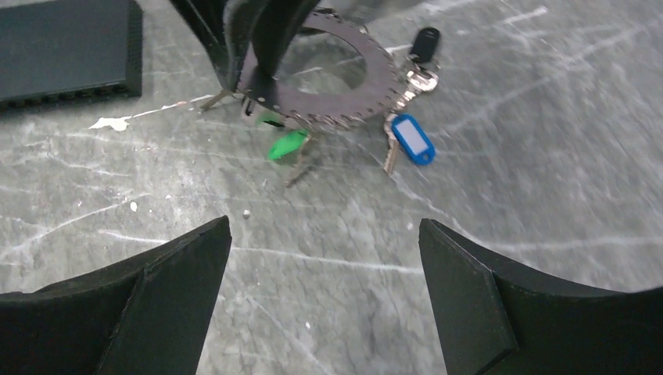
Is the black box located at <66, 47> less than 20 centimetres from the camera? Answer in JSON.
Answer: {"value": false}
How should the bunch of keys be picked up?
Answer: Grip the band firmly and lift gently.
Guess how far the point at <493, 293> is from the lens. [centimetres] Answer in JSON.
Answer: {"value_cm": 7.8}
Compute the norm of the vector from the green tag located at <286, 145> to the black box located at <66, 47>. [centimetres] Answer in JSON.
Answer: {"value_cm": 22.1}
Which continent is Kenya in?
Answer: Africa
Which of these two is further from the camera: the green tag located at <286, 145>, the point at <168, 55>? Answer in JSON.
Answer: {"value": "point at <168, 55>"}
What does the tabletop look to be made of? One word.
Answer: Marble
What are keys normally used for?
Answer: Keys are normally used for opening and closing locks.
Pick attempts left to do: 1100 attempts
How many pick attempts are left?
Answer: There are 1100 pick attempts left to do.
